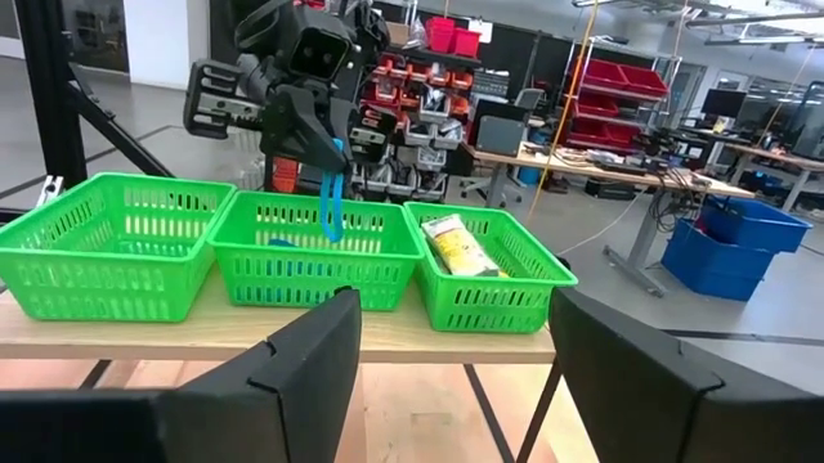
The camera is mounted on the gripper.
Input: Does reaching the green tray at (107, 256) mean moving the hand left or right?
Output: left
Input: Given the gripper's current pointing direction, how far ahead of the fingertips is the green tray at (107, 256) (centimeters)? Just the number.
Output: 12.6
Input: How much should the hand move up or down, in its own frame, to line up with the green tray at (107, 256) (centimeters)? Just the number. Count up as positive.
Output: -4.2
